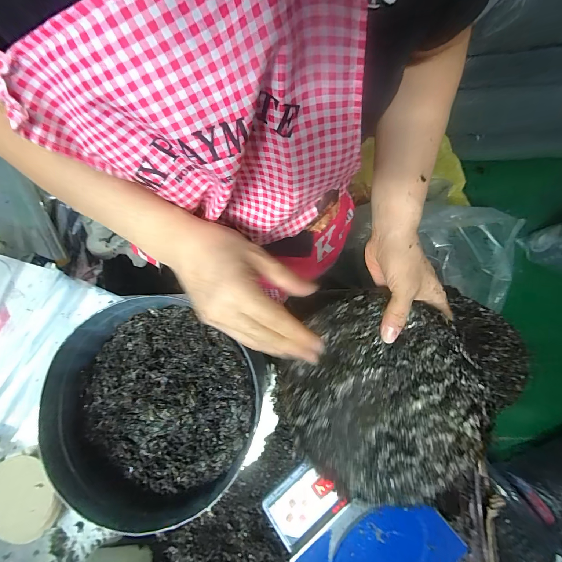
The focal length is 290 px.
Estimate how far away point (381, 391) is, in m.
0.304
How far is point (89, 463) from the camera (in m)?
0.293
